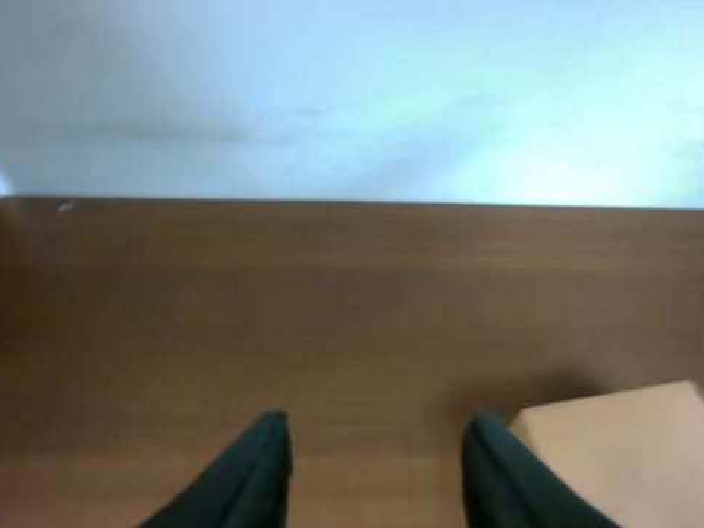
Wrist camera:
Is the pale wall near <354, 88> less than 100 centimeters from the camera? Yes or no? Yes.
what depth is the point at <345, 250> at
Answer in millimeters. 744 millimeters.
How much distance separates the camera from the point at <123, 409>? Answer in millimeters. 577 millimeters.
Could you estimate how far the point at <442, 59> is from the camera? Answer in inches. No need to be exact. 25 inches.
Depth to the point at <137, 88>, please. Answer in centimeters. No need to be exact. 67 centimeters.
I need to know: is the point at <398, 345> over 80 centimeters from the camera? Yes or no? No.
